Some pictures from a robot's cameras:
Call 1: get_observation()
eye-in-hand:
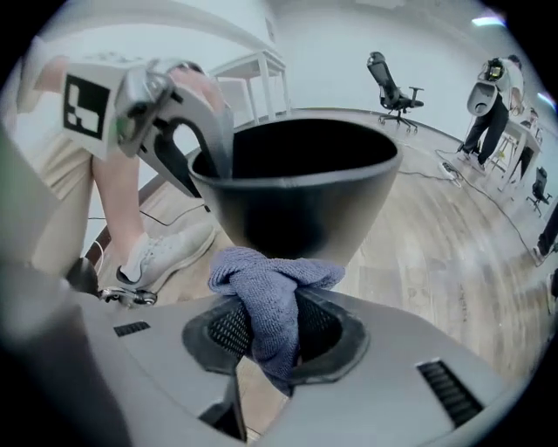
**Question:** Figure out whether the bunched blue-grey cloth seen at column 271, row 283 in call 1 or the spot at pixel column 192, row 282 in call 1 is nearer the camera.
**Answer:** bunched blue-grey cloth seen at column 271, row 283 in call 1

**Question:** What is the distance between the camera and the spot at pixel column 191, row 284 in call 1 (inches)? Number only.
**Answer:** 11.2

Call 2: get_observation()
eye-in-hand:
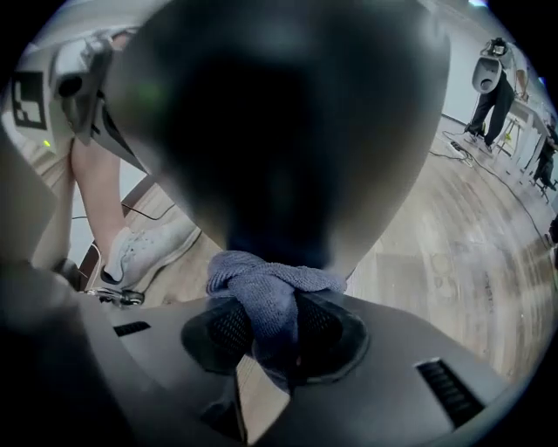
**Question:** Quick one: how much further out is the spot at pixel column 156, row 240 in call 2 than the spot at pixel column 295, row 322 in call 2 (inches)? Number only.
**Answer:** 6.3

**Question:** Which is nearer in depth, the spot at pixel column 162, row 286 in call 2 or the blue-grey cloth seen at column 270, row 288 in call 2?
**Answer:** blue-grey cloth seen at column 270, row 288 in call 2

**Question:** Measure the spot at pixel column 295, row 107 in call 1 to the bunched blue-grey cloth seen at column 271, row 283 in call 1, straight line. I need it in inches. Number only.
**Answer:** 158.4

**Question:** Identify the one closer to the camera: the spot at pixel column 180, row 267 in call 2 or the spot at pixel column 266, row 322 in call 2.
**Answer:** spot at pixel column 266, row 322 in call 2

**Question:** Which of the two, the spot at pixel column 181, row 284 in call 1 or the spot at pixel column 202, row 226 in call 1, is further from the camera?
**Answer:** spot at pixel column 202, row 226 in call 1

